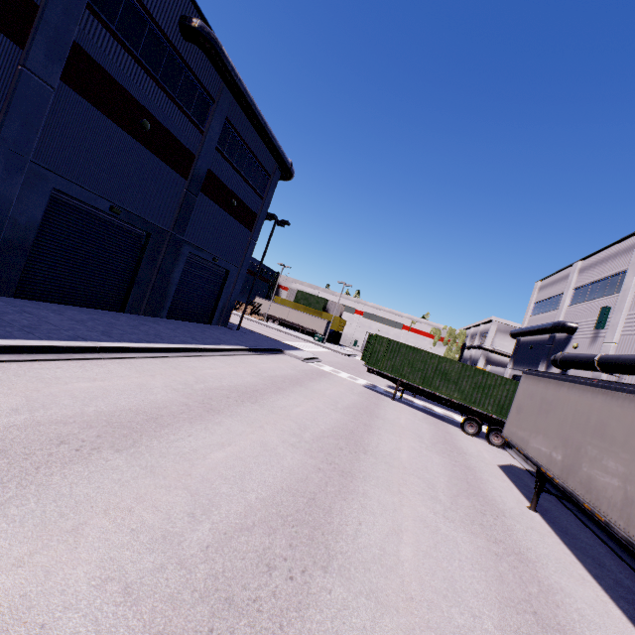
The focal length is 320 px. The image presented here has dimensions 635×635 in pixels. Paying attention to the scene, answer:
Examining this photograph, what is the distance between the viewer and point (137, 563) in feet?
11.3

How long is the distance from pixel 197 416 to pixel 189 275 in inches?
596

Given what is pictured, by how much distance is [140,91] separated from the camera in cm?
1381

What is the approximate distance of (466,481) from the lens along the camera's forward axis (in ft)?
31.9

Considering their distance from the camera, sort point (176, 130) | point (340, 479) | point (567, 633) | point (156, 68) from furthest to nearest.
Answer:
point (176, 130)
point (156, 68)
point (340, 479)
point (567, 633)

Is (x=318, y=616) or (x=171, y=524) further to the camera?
(x=171, y=524)

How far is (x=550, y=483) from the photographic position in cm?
1255

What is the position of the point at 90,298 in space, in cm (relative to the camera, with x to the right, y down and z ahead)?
(-1076, -92, 1506)

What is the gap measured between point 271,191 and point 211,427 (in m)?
22.5

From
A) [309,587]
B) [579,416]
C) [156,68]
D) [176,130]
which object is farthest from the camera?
[176,130]

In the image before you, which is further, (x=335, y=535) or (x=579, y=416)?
(x=579, y=416)

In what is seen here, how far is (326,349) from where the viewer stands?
42.9 metres

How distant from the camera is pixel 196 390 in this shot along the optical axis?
9508 millimetres

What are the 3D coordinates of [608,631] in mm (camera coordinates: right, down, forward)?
(4611, 4972, 5027)

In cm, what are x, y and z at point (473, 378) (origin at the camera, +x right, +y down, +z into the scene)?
(880, 344, 1788)

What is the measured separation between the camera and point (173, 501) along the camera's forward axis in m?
4.56

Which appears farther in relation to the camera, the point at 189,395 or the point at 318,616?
the point at 189,395

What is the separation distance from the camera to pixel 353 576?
432cm

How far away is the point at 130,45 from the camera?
1298 cm

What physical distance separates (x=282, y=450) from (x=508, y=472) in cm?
1011

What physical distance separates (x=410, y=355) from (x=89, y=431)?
56.5ft

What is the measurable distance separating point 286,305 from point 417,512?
5946 centimetres

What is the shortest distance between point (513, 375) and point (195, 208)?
33.5m
